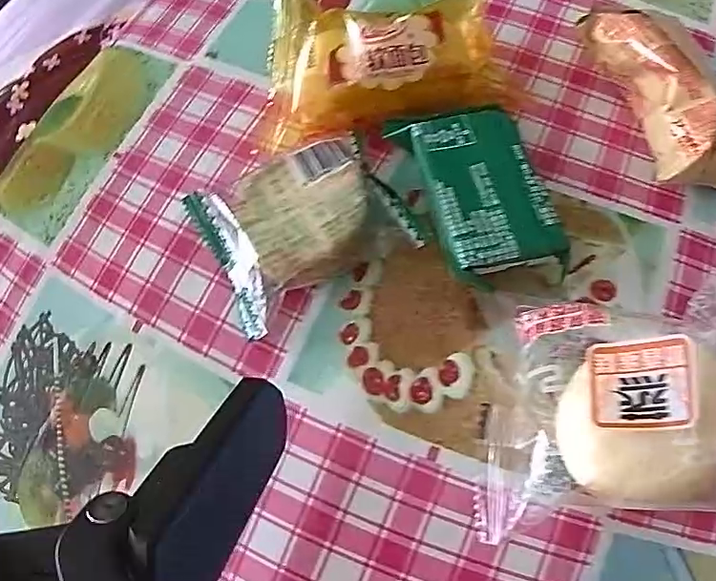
<question>Need depth of the round cracker pack seen at [300, 219] from the camera.</question>
<answer>210 millimeters</answer>
<question>From this vantage point, how far off is the green packet seen at [486, 196]?</question>
<answer>199 millimeters</answer>
<question>What's the z-distance of the orange bag seen at [672, 100] from the camera?</question>
<answer>192 millimeters</answer>
